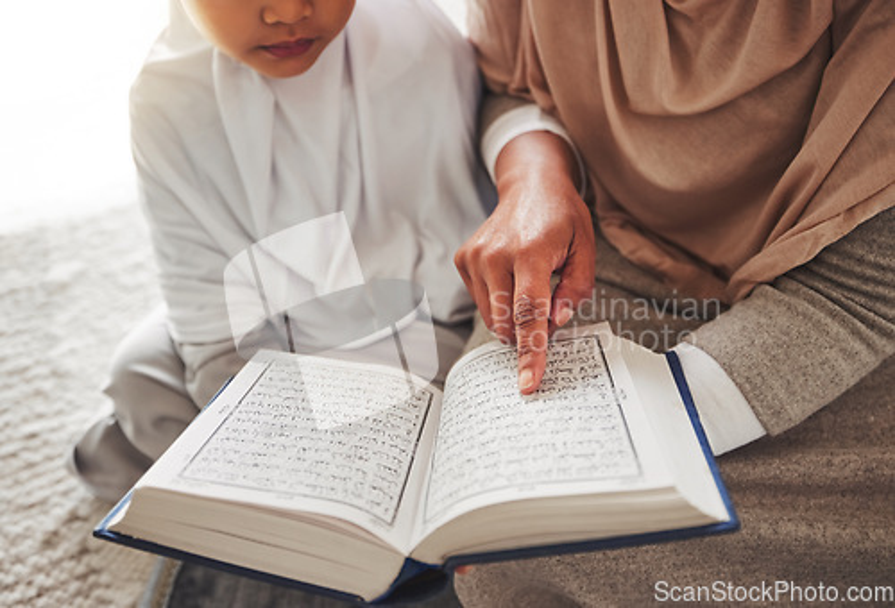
What's the range from the camera to the sleeve cuff near (x=718, y=401)? Roughly is fine.

about 25 inches

What's the distance to the white page near (x=312, y=442) from the camera position? Roughly is fine.

about 24 inches

depth of pixel (x=246, y=254)
Roughly is fine.

about 30 inches

How far does the camera sit from pixel (x=591, y=431)? Roughly is fine.

about 22 inches

Quick one: depth of pixel (x=620, y=220)? Roughly is fine.

about 31 inches

How far is pixel (x=863, y=58) from where the picture was taken? Roughly is fine.

about 24 inches

Could you work out the distance between the white page near (x=312, y=442) and the sleeve cuff near (x=718, y=401)? Roughly is fine.

about 9 inches

